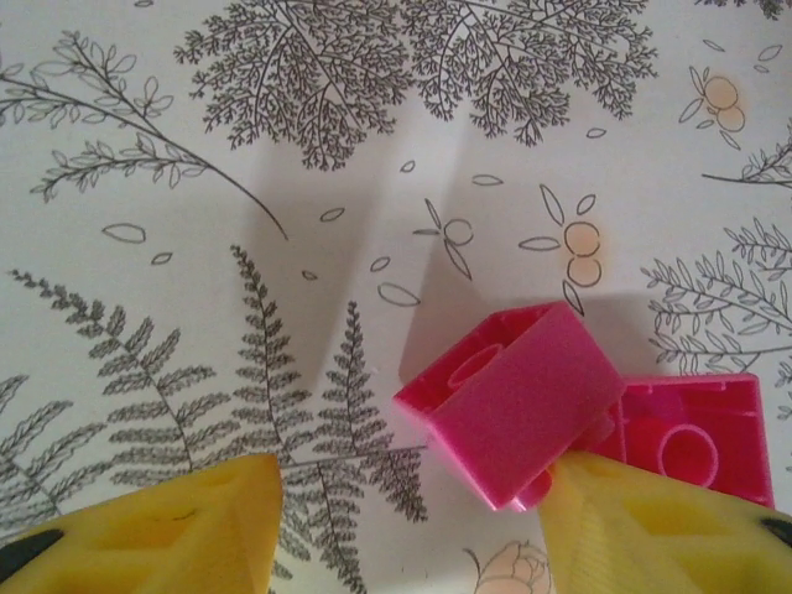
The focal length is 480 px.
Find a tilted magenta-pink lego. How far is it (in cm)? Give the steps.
Position in the image: (514, 396)
Edge pixels: (452, 460), (594, 339)
Apparent size = √((594 - 452)² + (460 - 339)²) = 187 px
Physical size ≈ 3.1 cm
Distance = focal length · physical size / apparent size = 480 · 3.1 / 187 = 8.0 cm
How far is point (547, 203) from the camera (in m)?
0.119
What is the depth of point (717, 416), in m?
0.095
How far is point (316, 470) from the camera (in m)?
0.102
